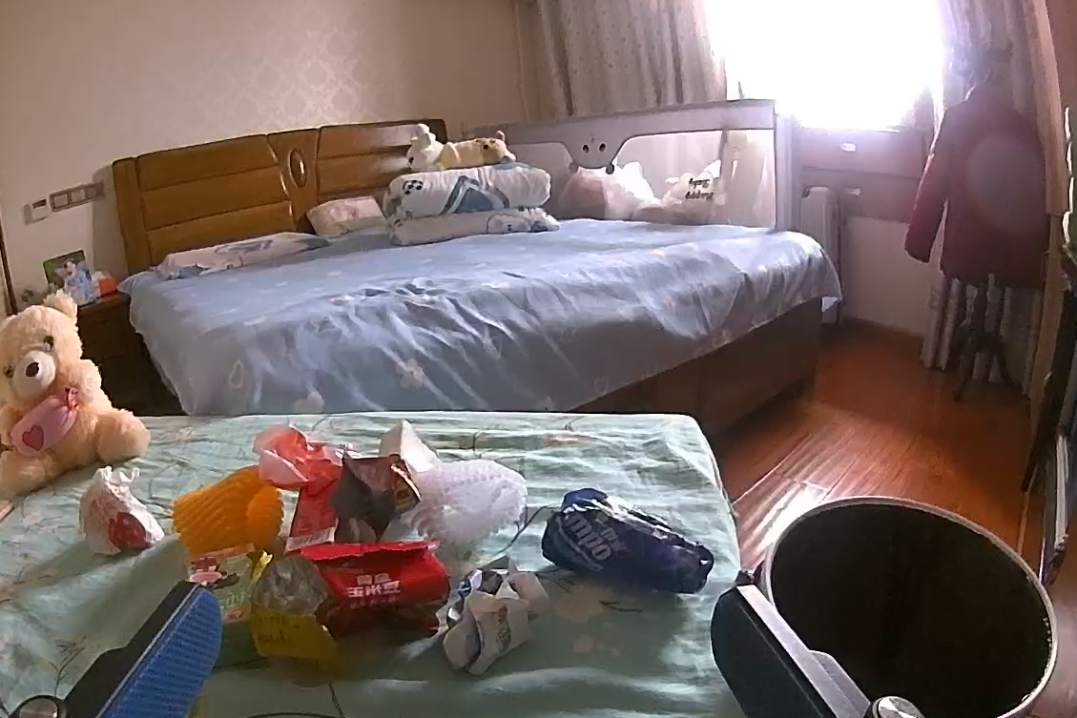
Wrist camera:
Query: Before the grasp: does the blue bag at column 623, row 542 fit within a 0.03m grip aperture? Write 1 for yes and 0 for no.
Result: 0
Query: Is the blue bag at column 623, row 542 or is the crumpled paper ball at column 489, row 618 the farther one from the camera? Reply in plain English.
Result: The more distant is the blue bag.
Query: The white-rimmed bin at column 914, row 623 from the blue bag at column 623, row 542, distance? Reply in plain English.
Result: Best guess: 0.239m.
Query: If I drew a straight line from the red packet at column 389, row 584 to the crumpled paper ball at column 489, row 618, how long would it be? Reply in plain English.
Result: About 0.059m apart.
